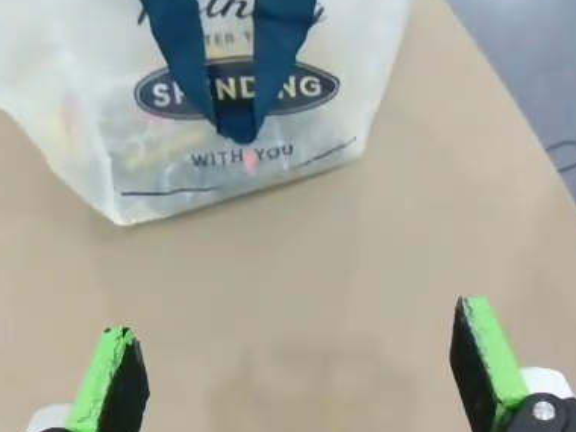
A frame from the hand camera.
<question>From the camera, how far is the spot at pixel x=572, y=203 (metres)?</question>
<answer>approx. 0.514 metres</answer>
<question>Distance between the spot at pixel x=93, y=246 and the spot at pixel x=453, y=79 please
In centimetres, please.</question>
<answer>approx. 40.2 centimetres</answer>
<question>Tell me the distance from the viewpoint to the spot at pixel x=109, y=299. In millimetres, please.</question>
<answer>approx. 487 millimetres</answer>
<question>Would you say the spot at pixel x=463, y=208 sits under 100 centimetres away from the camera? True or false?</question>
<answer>true</answer>
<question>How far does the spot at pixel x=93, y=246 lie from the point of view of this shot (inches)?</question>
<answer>approx. 19.7 inches</answer>
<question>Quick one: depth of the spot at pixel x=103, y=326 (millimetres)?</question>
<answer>approx. 478 millimetres</answer>
